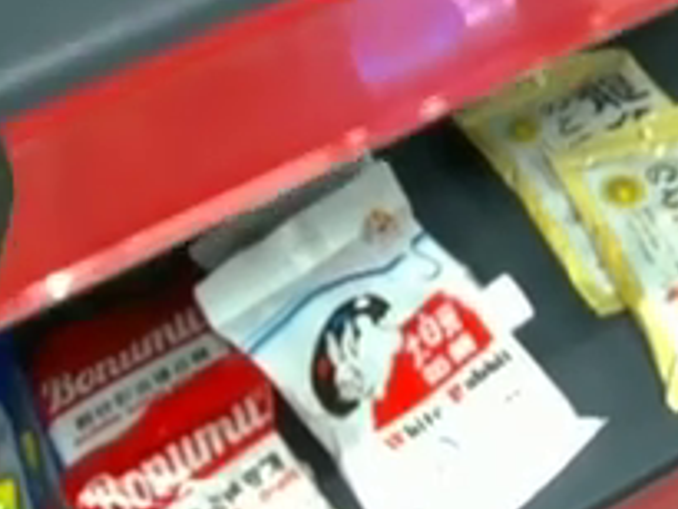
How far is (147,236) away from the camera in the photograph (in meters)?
0.248

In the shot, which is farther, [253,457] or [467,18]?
[253,457]

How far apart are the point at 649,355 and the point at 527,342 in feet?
0.231

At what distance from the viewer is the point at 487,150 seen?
0.730 meters

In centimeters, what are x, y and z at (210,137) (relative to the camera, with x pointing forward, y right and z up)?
(24.5, -2.9, 2.6)

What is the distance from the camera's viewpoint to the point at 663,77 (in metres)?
0.754

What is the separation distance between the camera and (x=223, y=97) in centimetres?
24.2

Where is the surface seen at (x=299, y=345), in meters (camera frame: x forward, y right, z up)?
(0.622, -0.022, -0.051)

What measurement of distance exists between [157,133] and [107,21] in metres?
0.028

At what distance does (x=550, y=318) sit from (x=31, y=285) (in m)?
0.461

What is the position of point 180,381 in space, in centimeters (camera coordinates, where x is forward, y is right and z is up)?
(64.4, -9.2, -7.4)

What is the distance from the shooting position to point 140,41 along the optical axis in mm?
241

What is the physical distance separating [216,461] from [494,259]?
0.714 ft

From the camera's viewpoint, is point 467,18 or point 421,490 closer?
point 467,18

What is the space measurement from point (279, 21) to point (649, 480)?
1.436 feet

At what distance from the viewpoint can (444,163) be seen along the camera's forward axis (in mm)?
744

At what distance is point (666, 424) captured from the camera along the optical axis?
2.002ft

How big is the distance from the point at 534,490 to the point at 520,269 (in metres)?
0.147

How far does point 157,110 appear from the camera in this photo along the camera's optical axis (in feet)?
0.782

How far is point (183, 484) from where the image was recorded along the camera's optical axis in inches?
23.39
